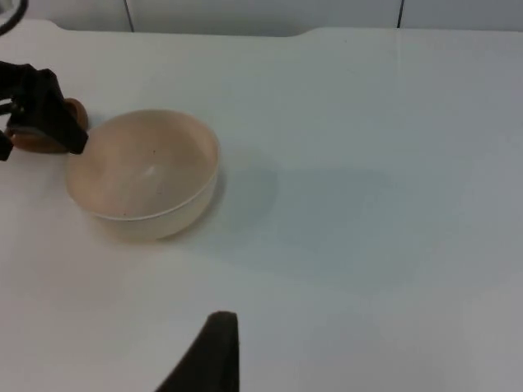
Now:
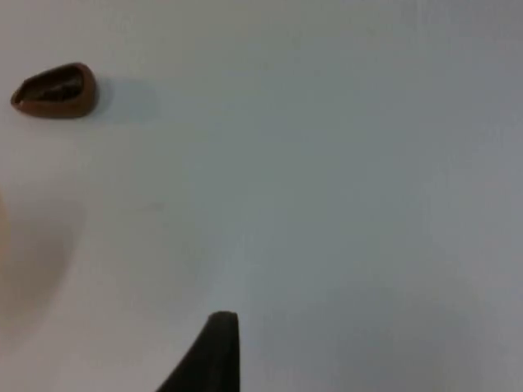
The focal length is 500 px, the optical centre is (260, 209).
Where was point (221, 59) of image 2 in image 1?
[208, 102]
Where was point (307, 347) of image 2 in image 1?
[289, 377]
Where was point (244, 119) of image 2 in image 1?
[229, 157]
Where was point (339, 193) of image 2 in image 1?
[321, 228]
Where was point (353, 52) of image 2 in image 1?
[333, 97]
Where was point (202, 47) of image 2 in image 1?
[190, 90]
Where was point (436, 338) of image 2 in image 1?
[415, 367]
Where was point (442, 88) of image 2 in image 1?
[417, 131]
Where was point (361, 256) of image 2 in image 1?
[341, 288]
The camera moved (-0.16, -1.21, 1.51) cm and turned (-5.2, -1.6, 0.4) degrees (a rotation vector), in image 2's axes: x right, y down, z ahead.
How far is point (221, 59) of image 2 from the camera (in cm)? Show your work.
In image 1: (208, 102)
Lens distortion: small
With the camera's turn undone = (208, 102) rotated by (5.2, 1.6, -0.4) degrees = (220, 54)
Disparity in y = 54 - 59 = -5 px, too small to triangulate
Estimated depth ≈ 60.9 cm
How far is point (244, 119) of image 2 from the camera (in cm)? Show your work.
In image 1: (229, 157)
Lens distortion: small
With the camera's turn undone = (229, 157) rotated by (5.2, 1.6, -0.4) degrees = (242, 111)
Disparity in y = 111 - 119 = -8 px, too small to triangulate
Estimated depth ≈ 54.3 cm
